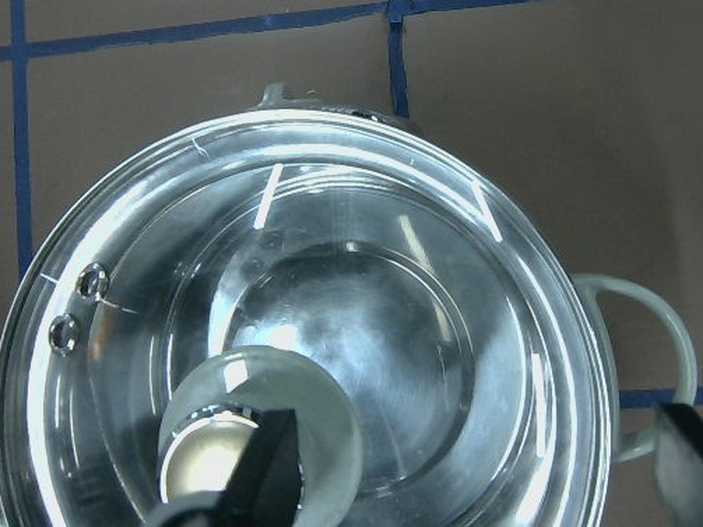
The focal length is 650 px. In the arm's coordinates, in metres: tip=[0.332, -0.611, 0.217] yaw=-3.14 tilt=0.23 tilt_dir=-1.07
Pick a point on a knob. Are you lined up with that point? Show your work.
Knob: pixel (211, 459)
Going straight down, the gripper lands at: (487, 346)
Gap right in the image ≈ -0.078 m
Gap up in the image ≈ -0.015 m
Image right, in the arm's axes = (cos(yaw), sin(yaw)) = (cos(-3.14), sin(-3.14)) = (-1.000, -0.002)
Image up, in the arm's axes = (-sin(yaw), cos(yaw)) = (0.002, -1.000)
Move = gap right × image right + gap up × image up = -0.078 × (-1.000, -0.002) + (-0.015) × (0.002, -1.000) = (0.078, 0.015) m
New position = tip + move = (0.332, -0.611) + (0.078, 0.015) = (0.410, -0.596) m
Length of the move = √(0.078² + 0.015²) = 0.079 m
Lined up (within 0.02 m)? 0.079 ≥ 0.02, so no
